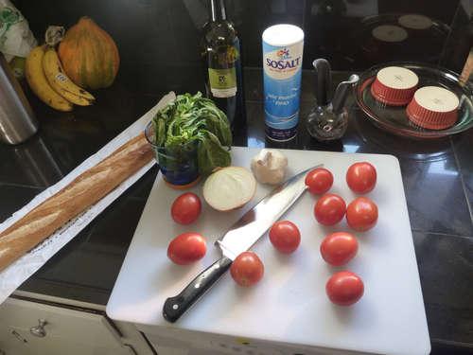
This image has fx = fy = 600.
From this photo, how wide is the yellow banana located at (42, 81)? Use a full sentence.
The width across the yellow banana located at (42, 81) works out to 4 centimetres.
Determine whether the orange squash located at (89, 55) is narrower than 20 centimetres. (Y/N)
Y.
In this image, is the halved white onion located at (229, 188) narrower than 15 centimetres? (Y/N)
Y.
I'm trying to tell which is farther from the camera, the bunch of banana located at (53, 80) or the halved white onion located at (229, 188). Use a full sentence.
Of the pair the bunch of banana located at (53, 80) and the halved white onion located at (229, 188), the one farther out is the bunch of banana.
